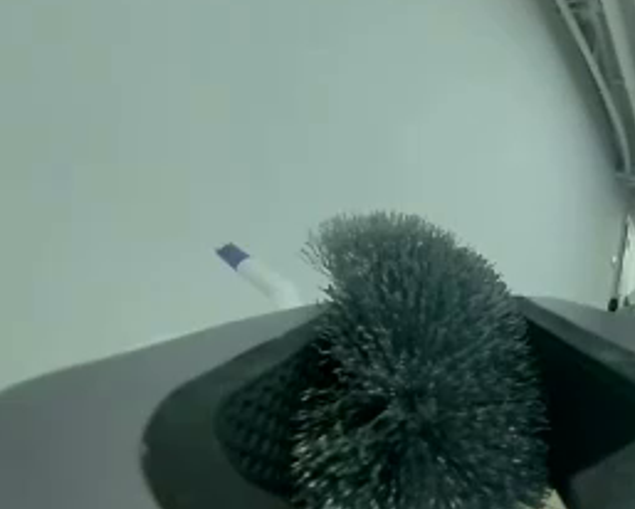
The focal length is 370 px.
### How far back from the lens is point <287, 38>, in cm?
69.4 centimeters, roughly.

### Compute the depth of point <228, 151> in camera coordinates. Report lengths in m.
Estimated at 0.709 meters.

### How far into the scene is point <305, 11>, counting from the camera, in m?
About 0.693 meters.

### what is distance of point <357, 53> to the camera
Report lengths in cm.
I'd say 79.9 centimeters.

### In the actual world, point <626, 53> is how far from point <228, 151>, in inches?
Straight line: 79.6 inches.

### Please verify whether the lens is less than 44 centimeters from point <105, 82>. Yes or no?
no

